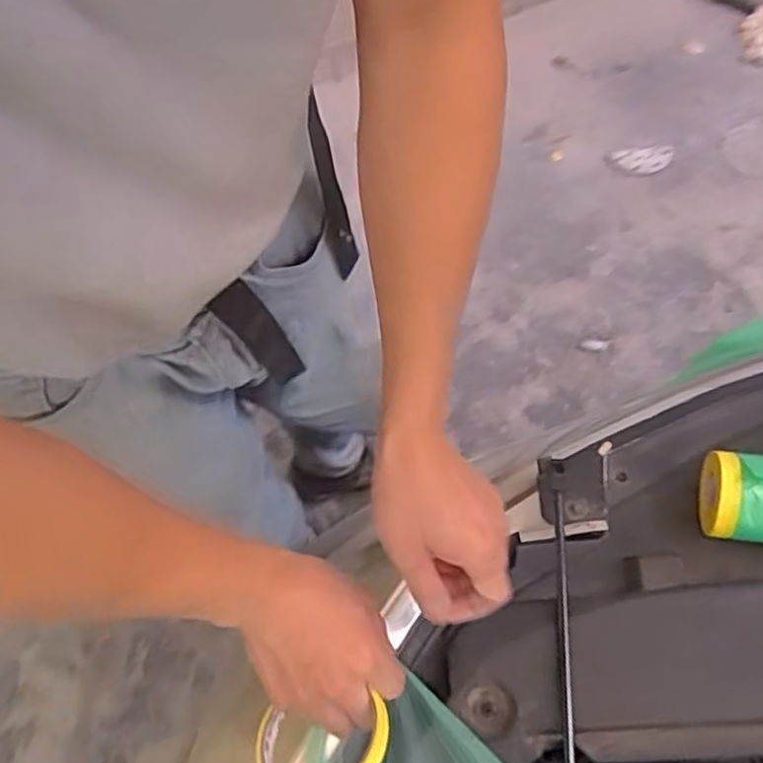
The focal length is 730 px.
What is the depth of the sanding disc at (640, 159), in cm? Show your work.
Opposite edges: (606, 160), (675, 155)
Physical size ≈ 15.5 cm
Size in the image = √((675 - 606)² + (160 - 155)²) = 69 px
Depth = focal length · physical size / size in the image = 730 · 15.5 / 69 = 164.0 cm
